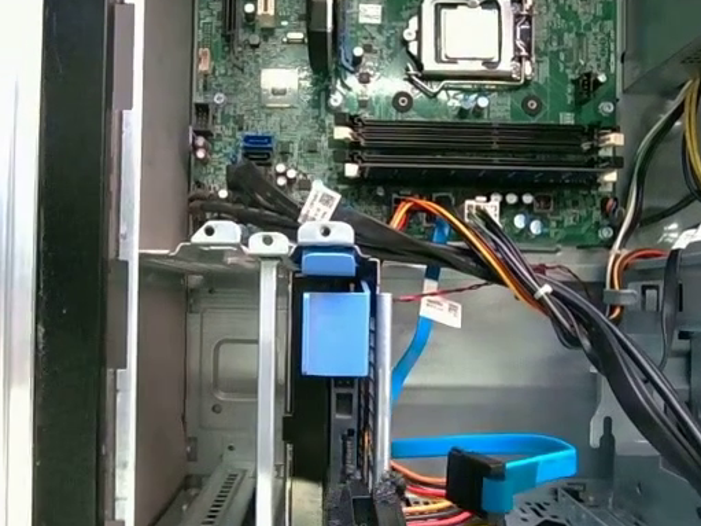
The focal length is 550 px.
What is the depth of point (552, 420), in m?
0.327
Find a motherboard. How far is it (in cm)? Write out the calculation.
Pixel: (453, 83)
Edges: (195, 104), (615, 104)
Size in pixels = 615 − 195 = 420 px
Actual size ≈ 23.9 cm
Distance = focal length × actual size ÷ size in pixels = 550 × 23.9 ÷ 420 = 31.3 cm
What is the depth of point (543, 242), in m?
0.313
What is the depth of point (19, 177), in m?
0.153
